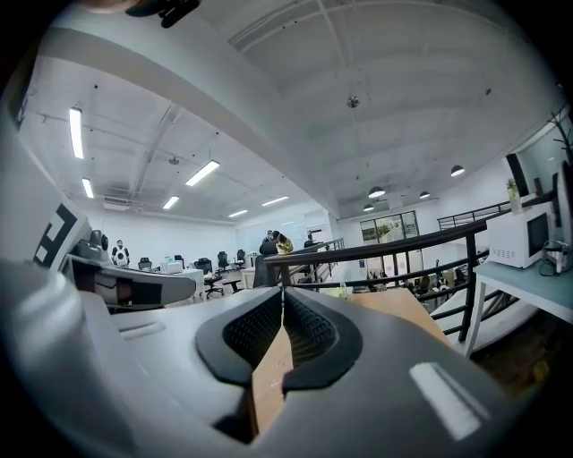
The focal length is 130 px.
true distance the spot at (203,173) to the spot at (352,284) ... 3.26m
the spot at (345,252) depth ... 0.86m
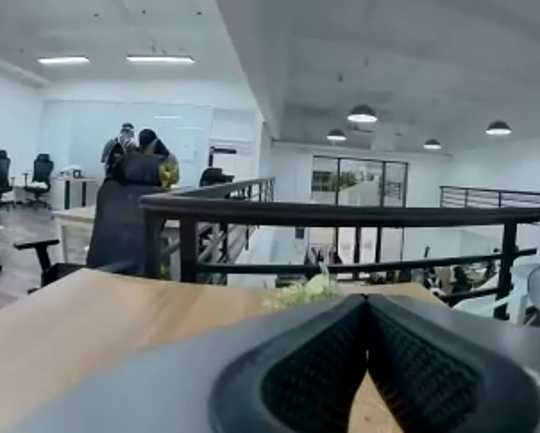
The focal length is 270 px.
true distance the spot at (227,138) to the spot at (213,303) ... 5.30m
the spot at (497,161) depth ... 5.05m
